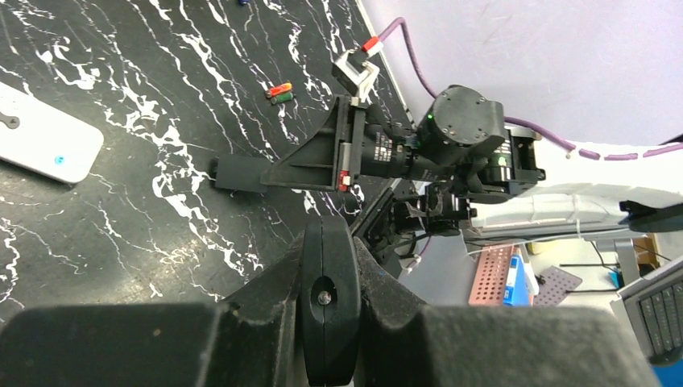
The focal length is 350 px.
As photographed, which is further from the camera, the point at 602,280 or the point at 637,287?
the point at 602,280

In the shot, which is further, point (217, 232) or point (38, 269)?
point (217, 232)

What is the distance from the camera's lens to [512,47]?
2.119ft

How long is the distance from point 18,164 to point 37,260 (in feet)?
0.233

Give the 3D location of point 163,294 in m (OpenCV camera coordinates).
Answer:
(-0.159, 0.090, 0.320)

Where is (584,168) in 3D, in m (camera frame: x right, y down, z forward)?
(0.269, -0.030, 0.372)

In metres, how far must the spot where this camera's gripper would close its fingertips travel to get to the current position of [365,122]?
0.232

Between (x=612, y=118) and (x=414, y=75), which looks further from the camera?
(x=414, y=75)

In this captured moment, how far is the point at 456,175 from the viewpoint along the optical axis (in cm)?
37.7

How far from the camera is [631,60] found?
573 mm

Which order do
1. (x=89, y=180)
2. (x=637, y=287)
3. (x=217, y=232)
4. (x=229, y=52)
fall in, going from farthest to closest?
(x=637, y=287), (x=229, y=52), (x=217, y=232), (x=89, y=180)

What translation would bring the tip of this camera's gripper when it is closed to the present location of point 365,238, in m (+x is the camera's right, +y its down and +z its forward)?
(0.051, 0.049, 0.413)

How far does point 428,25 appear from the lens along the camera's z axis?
0.696 meters

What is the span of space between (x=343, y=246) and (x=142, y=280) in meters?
0.284

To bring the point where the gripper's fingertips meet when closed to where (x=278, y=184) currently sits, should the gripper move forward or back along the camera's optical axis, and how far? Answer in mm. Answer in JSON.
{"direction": "forward", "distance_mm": 218}

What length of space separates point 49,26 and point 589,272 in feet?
11.461

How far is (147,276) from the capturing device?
31.2cm

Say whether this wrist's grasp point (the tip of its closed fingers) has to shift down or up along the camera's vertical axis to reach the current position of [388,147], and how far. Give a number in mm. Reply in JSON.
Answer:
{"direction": "up", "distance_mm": 69}

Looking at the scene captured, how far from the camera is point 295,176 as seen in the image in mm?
367

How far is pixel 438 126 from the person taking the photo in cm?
29.6

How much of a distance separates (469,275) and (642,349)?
36.8cm

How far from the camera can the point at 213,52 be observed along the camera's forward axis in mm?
405

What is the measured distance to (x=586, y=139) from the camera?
670 millimetres

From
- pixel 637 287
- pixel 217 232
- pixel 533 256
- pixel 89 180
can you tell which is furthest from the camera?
pixel 533 256

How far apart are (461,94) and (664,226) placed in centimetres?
34.9

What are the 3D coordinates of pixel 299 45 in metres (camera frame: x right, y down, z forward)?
(-0.054, -0.228, 0.523)

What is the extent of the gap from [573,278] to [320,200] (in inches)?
119.56
